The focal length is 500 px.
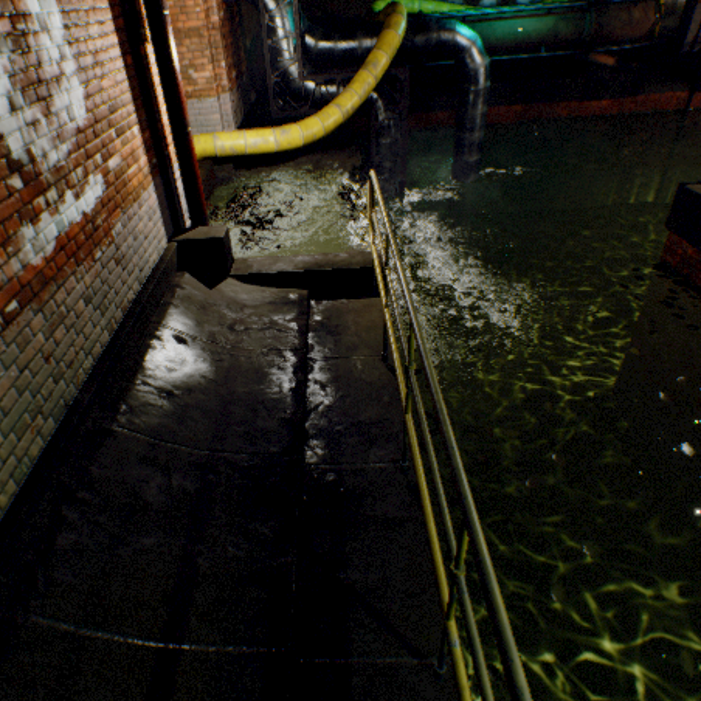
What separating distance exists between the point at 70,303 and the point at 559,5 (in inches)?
577

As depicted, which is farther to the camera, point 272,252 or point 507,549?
point 507,549

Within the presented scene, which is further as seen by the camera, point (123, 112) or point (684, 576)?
point (684, 576)

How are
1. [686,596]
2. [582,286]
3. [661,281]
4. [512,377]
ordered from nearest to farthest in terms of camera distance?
[686,596] < [661,281] < [512,377] < [582,286]

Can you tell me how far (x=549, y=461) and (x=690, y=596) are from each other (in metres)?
2.89

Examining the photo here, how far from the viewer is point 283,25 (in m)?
8.94

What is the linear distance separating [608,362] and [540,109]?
8.72 meters

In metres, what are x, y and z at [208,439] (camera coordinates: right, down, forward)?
(-1.04, 0.64, 3.55)

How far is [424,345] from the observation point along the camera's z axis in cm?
250

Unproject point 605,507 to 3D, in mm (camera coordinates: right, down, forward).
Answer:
(4244, 2631, 8965)

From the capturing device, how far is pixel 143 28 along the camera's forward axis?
13.9 ft

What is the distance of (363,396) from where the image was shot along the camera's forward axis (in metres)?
4.17

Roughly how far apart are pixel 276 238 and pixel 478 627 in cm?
640

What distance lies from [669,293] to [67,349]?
8.70m

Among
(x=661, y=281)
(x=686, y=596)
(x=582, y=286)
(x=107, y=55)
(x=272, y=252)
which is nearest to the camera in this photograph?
(x=107, y=55)

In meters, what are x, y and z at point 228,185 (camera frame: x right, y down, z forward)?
(-2.23, -3.00, 8.70)

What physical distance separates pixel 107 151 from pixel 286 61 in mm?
6814

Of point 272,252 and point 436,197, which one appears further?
point 436,197

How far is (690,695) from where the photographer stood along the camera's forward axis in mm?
6818

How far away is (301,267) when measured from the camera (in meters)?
5.48

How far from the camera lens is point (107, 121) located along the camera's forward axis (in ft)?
12.3

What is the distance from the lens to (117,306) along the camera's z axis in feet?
12.5

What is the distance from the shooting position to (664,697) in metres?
6.91
